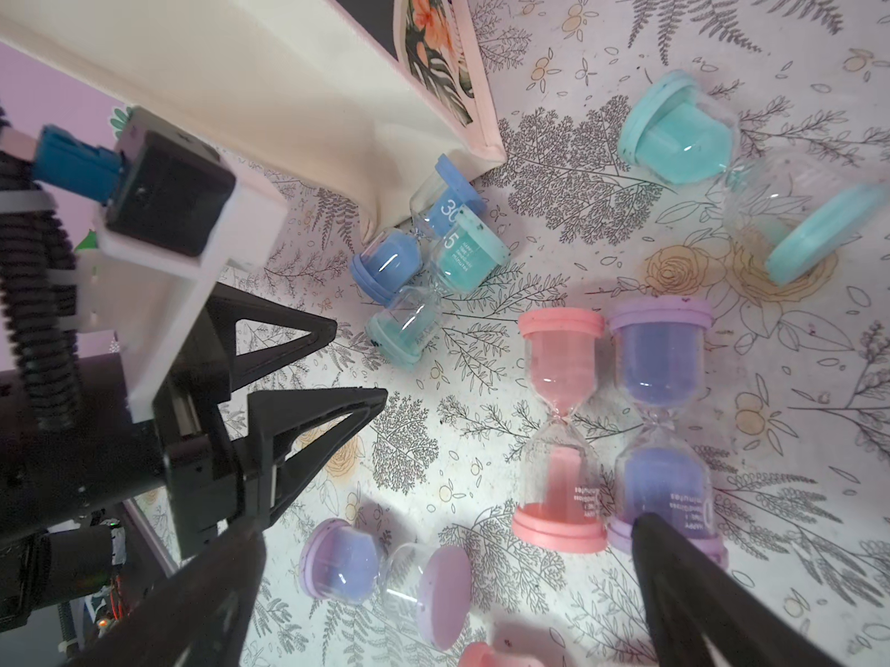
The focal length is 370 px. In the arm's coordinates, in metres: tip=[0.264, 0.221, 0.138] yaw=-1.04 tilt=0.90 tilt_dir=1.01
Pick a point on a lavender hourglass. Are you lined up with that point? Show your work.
Lavender hourglass: pixel (385, 577)
Where the gripper would land if lowered vertically: (547, 503)
Gap right in the picture: about -0.099 m
Gap up in the picture: about -0.044 m
Picture right, in the arm's axes = (cos(yaw), sin(yaw)) = (cos(-1.04), sin(-1.04)) = (0.506, -0.862)
Picture up, in the arm's axes = (-sin(yaw), cos(yaw)) = (0.862, 0.506)
Move = gap right * picture right + gap up * picture up = -0.099 * (0.506, -0.862) + (-0.044) * (0.862, 0.506) = (-0.088, 0.063) m
New position = tip + move = (0.264, 0.221) + (-0.088, 0.063) = (0.176, 0.284) m
Distance to move = sqrt((-0.088)^2 + 0.063^2) = 0.108 m
Lined up (within 0.02 m)? 0.108 >= 0.02, so no
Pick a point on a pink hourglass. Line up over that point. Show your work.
Pink hourglass: pixel (558, 427)
Where the gripper would land if lowered vertically: (547, 503)
Gap right in the picture: about 0.005 m
Gap up in the picture: about 0.032 m
Picture right, in the arm's axes = (cos(yaw), sin(yaw)) = (cos(-1.04), sin(-1.04)) = (0.506, -0.862)
Picture up, in the arm's axes = (-sin(yaw), cos(yaw)) = (0.862, 0.506)
Move = gap right * picture right + gap up * picture up = 0.005 * (0.506, -0.862) + 0.032 * (0.862, 0.506) = (0.030, 0.012) m
New position = tip + move = (0.264, 0.221) + (0.030, 0.012) = (0.294, 0.233) m
Distance to move = sqrt(0.030^2 + 0.012^2) = 0.032 m
Lined up before moving (within 0.02 m)? 0.032 >= 0.02, so no
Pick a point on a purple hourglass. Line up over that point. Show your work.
Purple hourglass: pixel (661, 415)
Where the gripper would land if lowered vertically: (547, 503)
Gap right in the picture: about 0.050 m
Gap up in the picture: about 0.037 m
Picture right, in the arm's axes = (cos(yaw), sin(yaw)) = (cos(-1.04), sin(-1.04)) = (0.506, -0.862)
Picture up, in the arm's axes = (-sin(yaw), cos(yaw)) = (0.862, 0.506)
Move = gap right * picture right + gap up * picture up = 0.050 * (0.506, -0.862) + 0.037 * (0.862, 0.506) = (0.057, -0.024) m
New position = tip + move = (0.264, 0.221) + (0.057, -0.024) = (0.321, 0.197) m
Distance to move = sqrt(0.057^2 + (-0.024)^2) = 0.062 m
Lined up before moving (within 0.02 m)? 0.062 >= 0.02, so no
